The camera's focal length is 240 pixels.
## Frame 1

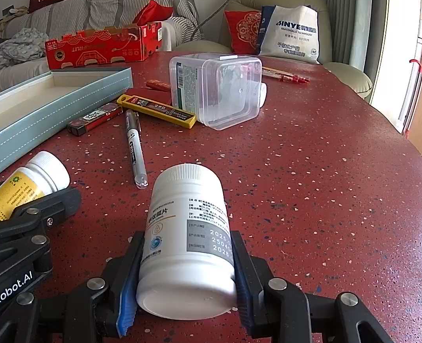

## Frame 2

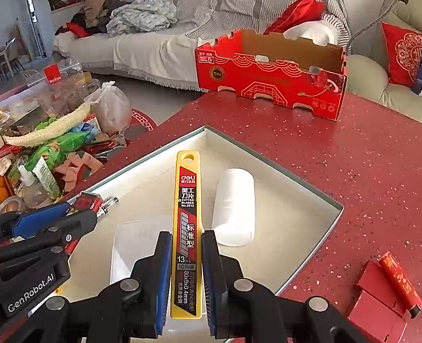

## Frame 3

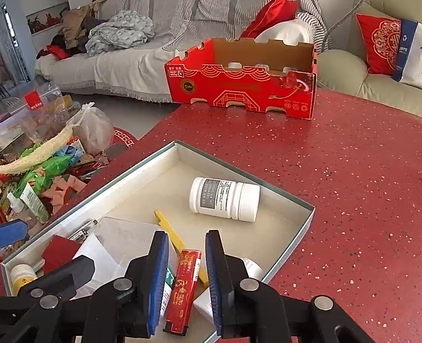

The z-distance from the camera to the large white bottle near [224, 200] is 23.6 cm.
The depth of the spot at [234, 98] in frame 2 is 46.6 cm.
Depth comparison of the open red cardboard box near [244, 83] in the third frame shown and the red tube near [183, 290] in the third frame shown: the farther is the open red cardboard box.
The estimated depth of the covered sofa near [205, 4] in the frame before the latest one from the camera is 154.6 cm.
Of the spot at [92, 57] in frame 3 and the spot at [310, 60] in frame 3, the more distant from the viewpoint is the spot at [92, 57] in frame 3.
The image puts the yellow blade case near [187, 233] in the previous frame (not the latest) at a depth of 11.9 cm.
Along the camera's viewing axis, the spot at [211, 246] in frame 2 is 10.6 cm out.
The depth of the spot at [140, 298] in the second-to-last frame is 7.2 cm.
